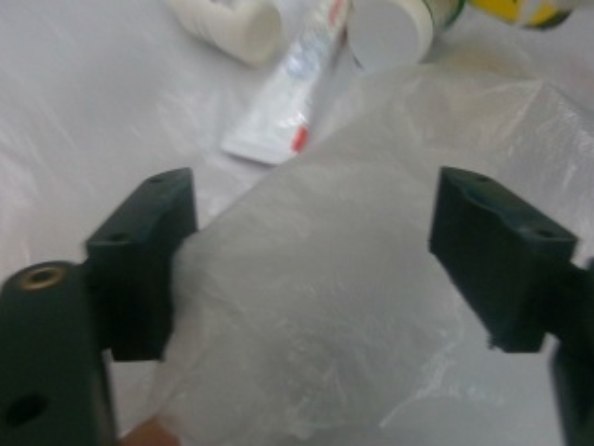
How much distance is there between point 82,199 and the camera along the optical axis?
16.1 centimetres

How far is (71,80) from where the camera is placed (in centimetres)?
19.8

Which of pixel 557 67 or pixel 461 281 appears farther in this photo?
pixel 557 67

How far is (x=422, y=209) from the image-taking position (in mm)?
155

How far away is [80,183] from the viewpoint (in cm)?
16.5

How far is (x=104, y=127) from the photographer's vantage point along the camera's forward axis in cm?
18.1

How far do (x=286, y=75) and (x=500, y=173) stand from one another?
108 millimetres

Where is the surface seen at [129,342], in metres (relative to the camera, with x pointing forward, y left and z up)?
(0.080, 0.034, -0.024)

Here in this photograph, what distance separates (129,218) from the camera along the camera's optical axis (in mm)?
81

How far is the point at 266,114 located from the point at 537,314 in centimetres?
14.1

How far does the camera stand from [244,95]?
0.191 m

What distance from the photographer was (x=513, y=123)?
0.181m

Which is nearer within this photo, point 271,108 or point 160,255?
point 160,255

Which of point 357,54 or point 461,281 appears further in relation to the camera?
point 357,54

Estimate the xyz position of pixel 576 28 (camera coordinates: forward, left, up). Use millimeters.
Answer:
(221, -154, 107)

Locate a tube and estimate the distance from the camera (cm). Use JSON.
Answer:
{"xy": [290, 90], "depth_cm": 19.2}

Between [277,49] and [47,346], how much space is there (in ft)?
0.608

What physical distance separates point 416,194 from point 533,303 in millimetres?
87
